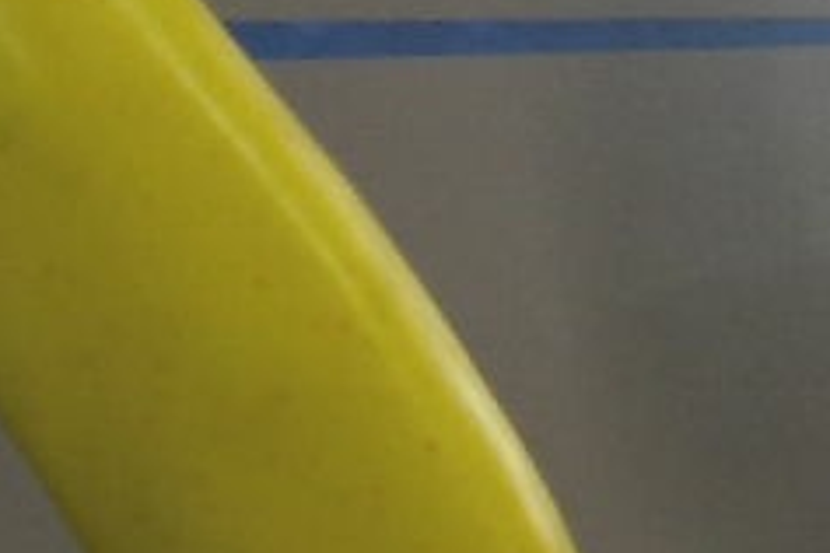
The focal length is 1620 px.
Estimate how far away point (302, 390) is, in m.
0.13
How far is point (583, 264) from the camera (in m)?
0.48
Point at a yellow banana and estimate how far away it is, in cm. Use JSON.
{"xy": [232, 386], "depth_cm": 12.8}
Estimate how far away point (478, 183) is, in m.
0.45
